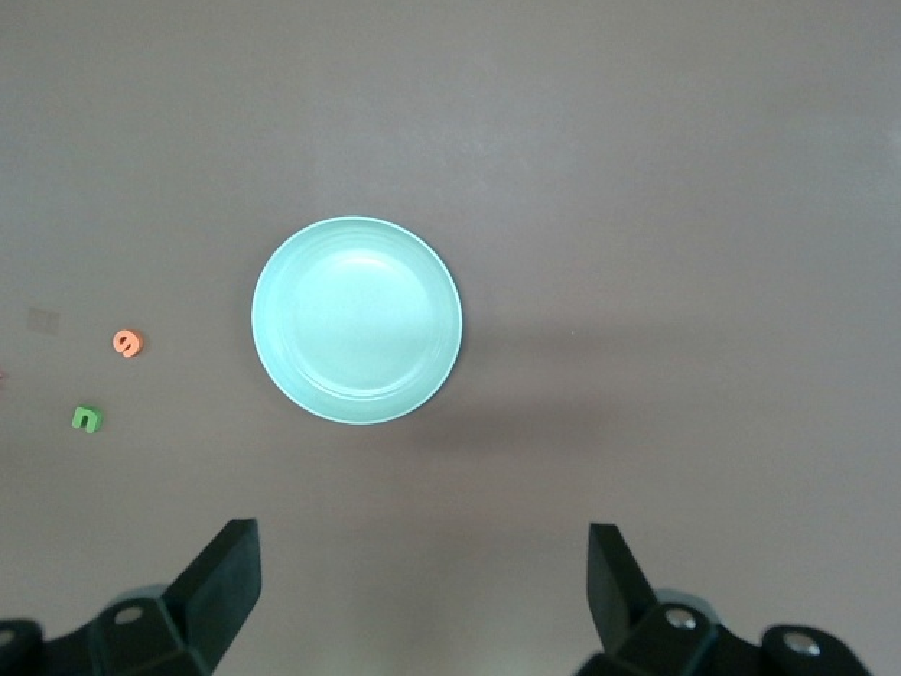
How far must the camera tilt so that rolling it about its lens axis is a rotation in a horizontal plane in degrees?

Roughly 10 degrees

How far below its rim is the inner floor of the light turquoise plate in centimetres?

Roughly 2.0 cm

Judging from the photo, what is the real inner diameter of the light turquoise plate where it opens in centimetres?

Roughly 18.7 cm

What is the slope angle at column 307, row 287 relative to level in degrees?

Roughly 6 degrees

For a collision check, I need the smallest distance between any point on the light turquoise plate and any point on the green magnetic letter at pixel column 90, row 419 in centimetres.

Roughly 18.8 cm

